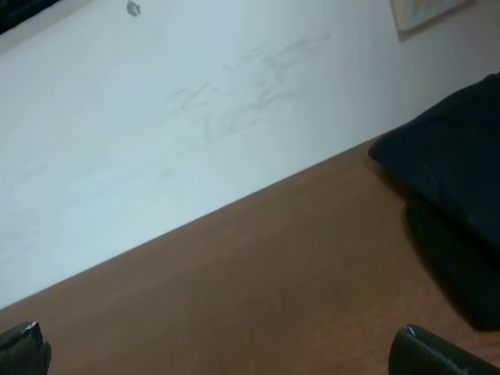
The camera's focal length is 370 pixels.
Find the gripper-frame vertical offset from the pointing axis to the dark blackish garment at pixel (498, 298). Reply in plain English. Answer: In gripper coordinates, the vertical correction needed to align with the dark blackish garment at pixel (498, 298) is 10.7 centimeters down.
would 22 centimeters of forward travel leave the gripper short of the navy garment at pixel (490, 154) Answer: Yes
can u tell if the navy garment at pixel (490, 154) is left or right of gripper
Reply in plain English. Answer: In this image, the navy garment at pixel (490, 154) sits on the gripper's right.
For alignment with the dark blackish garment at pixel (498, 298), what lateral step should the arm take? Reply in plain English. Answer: For the fingers to line up with the dark blackish garment at pixel (498, 298), the hand should shift 20.9 centimeters right.
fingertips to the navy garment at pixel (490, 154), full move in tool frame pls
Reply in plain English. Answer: In the tool frame, the offset from the fingertips to the navy garment at pixel (490, 154) is 29.2 centimeters right, 4.4 centimeters down and 31.6 centimeters forward.
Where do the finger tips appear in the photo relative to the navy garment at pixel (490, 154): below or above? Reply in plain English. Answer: The finger tips appear below the navy garment at pixel (490, 154) in the photo.
